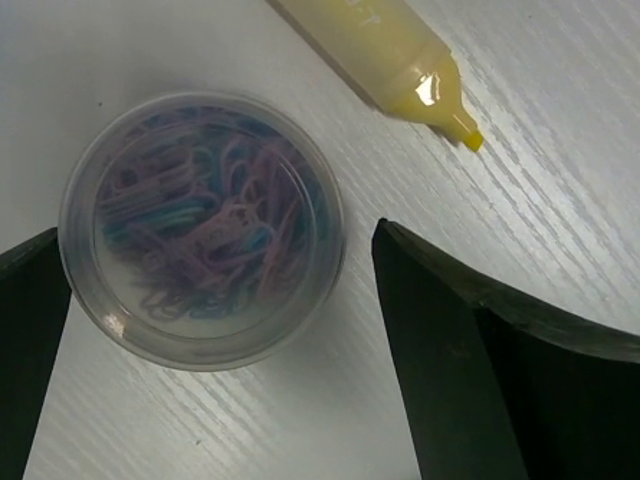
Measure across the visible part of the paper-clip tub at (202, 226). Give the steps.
Physical size: about 6.3 cm
Edges: (61, 231), (343, 231)
Size in the image = 343 - 61 = 282 px
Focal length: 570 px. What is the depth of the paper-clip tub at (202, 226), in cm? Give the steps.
Depth = focal length * physical size / size in the image = 570 * 6.3 / 282 = 12.7 cm
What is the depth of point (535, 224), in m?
0.17
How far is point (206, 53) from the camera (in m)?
0.16
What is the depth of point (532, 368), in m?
0.07
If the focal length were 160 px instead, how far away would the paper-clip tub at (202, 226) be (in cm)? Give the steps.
Depth = focal length * physical size / size in the image = 160 * 6.3 / 282 = 3.6 cm
